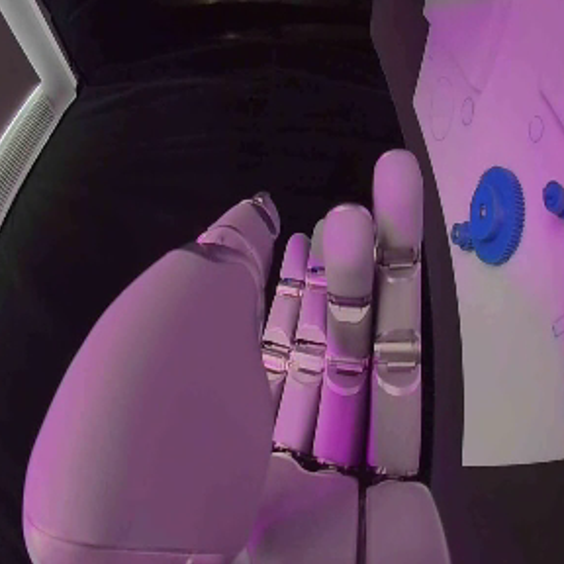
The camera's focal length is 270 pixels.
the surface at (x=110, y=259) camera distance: 748 millimeters
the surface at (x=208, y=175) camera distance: 864 millimeters
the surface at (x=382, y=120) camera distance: 952 millimeters
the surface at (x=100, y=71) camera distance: 1280 millimeters
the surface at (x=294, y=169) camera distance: 858 millimeters
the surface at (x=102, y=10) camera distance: 1004 millimeters
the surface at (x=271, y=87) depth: 1043 millimeters
